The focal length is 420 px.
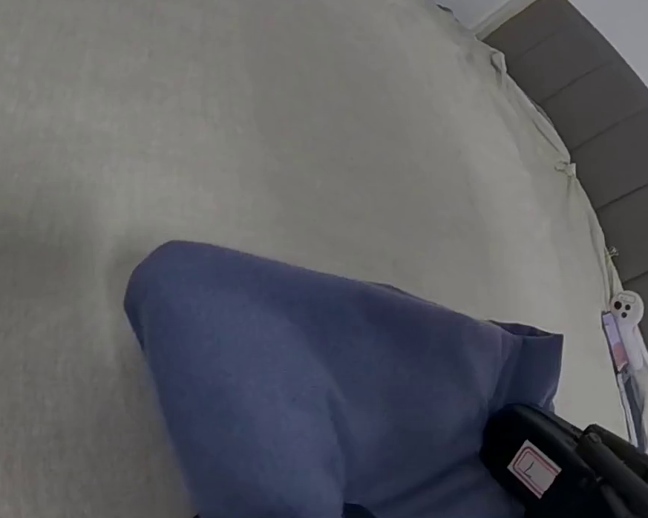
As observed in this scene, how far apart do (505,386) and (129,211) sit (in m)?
0.175

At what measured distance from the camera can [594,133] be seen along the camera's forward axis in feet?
2.582

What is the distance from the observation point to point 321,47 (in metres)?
0.295

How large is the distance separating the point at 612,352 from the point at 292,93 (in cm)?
61.0

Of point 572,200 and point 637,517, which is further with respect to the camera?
point 572,200

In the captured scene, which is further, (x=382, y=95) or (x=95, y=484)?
(x=382, y=95)

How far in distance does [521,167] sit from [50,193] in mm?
584

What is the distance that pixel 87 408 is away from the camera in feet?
0.304

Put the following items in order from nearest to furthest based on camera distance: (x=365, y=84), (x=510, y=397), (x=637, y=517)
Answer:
(x=637, y=517) → (x=510, y=397) → (x=365, y=84)

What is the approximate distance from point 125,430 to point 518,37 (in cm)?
124.5

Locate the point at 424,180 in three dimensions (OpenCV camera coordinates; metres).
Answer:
(0.073, -0.058, 0.303)

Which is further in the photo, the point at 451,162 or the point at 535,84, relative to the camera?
the point at 535,84

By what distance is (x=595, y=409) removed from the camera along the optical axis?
411 mm

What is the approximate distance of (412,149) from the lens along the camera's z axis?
0.314m

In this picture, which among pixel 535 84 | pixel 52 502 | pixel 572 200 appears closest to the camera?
pixel 52 502

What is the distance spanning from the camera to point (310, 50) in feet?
0.921

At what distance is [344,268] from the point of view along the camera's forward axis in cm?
19.4

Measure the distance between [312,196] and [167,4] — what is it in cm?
13.8

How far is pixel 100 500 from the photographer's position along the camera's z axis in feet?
0.272

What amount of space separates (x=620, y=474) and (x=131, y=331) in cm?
19.3

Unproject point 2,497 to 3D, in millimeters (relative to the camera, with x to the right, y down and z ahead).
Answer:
(-75, 53, 67)

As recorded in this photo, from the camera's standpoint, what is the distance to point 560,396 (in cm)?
33.6

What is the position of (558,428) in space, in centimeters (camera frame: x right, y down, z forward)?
(10.9, 7.3, 16.3)
